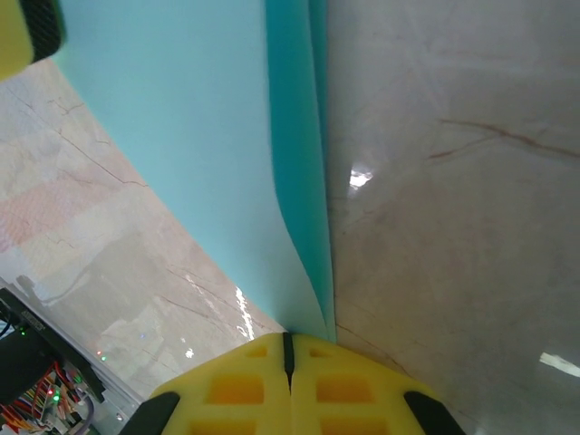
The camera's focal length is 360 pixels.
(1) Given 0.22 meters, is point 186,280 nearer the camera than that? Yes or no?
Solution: Yes
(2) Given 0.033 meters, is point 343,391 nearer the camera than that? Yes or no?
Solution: No
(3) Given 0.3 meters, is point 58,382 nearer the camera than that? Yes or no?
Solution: No
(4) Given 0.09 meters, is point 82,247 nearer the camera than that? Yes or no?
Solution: No
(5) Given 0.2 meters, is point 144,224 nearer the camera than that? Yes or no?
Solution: Yes
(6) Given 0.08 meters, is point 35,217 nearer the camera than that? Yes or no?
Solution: No
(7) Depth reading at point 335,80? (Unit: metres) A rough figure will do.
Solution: 0.05
